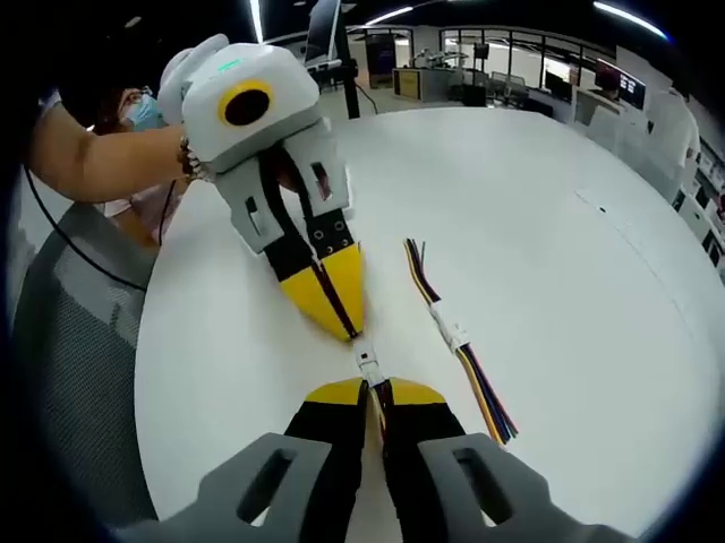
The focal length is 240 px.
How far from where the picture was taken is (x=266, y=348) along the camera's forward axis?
0.146 metres

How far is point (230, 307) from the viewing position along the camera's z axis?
0.172 m

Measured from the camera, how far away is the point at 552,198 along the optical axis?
0.741 ft

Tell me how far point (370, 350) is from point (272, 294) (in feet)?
0.293

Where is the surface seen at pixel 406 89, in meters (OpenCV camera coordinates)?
(0.726, -3.865, 3.834)

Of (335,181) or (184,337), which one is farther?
(184,337)

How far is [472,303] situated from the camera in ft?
0.500

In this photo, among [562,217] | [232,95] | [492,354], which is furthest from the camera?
[562,217]

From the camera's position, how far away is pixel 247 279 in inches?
7.40

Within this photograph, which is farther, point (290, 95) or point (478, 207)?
point (478, 207)

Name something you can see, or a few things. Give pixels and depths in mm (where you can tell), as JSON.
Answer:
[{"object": "white connector", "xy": [455, 336], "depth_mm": 131}, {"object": "grey mesh chair", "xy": [68, 328]}]

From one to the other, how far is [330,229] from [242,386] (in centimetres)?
11.7

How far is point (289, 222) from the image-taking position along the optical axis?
0.139 m

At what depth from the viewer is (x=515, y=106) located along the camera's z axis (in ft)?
10.153

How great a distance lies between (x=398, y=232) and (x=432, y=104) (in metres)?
4.640

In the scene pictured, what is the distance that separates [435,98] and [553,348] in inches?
203.08

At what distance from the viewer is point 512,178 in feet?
0.837

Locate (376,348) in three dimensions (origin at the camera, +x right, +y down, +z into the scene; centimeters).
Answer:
(0.3, 4.4, 14.1)
